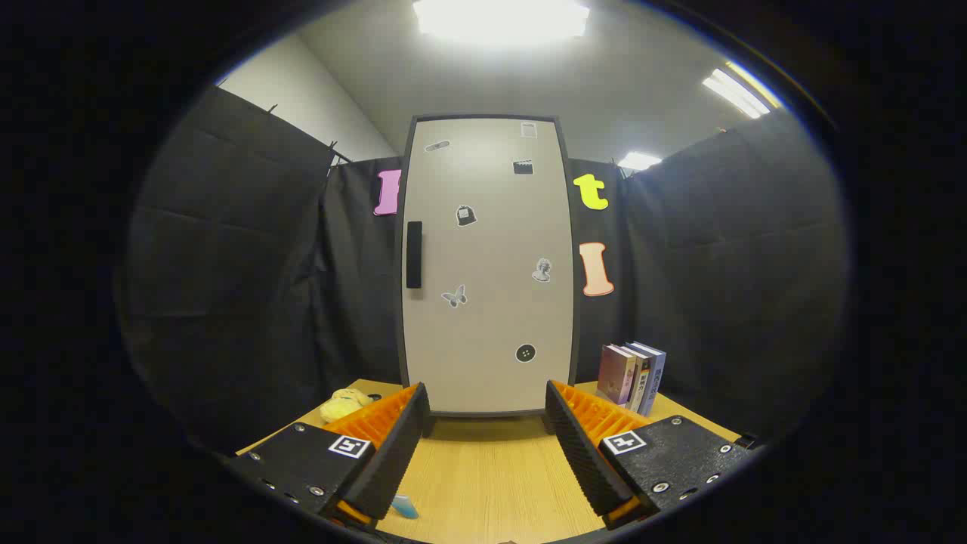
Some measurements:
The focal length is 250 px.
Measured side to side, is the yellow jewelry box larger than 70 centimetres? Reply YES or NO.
There isn't a yellow jewelry box in this view.
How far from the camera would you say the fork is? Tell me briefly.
I don't see the fork anywhere in the frame.
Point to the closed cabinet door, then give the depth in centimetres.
487,264, 45.8 centimetres
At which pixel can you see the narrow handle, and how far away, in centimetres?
413,255, 44.1 centimetres
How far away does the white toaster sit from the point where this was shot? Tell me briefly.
I don't see a white toaster.
